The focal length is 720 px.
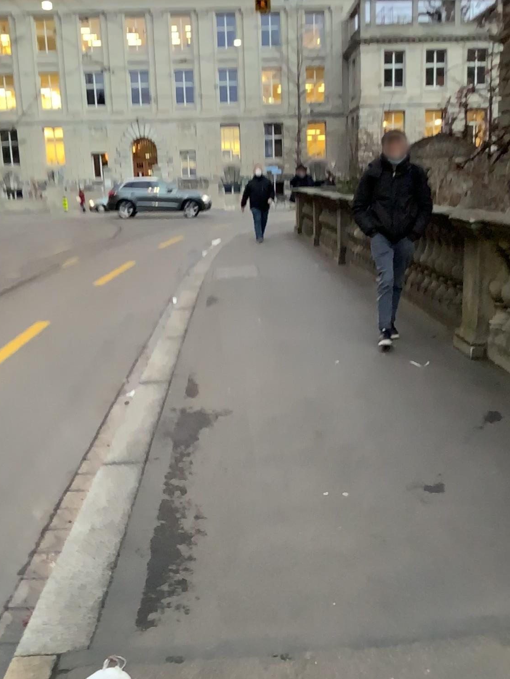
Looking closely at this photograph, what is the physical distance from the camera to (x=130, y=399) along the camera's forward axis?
16.2 ft

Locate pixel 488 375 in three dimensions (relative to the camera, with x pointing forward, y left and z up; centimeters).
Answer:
(483, -157, -24)

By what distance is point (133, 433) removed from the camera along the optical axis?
4.29m

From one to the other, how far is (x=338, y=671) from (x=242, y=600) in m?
0.50

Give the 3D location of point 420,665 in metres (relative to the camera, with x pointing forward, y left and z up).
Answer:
(2.17, -0.50, -0.99)

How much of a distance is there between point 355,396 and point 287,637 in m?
2.35

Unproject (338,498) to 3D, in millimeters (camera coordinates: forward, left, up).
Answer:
(3279, -381, -727)

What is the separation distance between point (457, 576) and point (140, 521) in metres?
1.37

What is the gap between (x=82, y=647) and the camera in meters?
2.35

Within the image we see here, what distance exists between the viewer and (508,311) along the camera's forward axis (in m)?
4.89

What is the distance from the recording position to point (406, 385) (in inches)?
184

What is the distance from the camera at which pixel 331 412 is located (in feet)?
14.1

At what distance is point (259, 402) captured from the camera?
4.54 m

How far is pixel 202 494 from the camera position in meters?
3.40

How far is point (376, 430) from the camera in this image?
402 centimetres
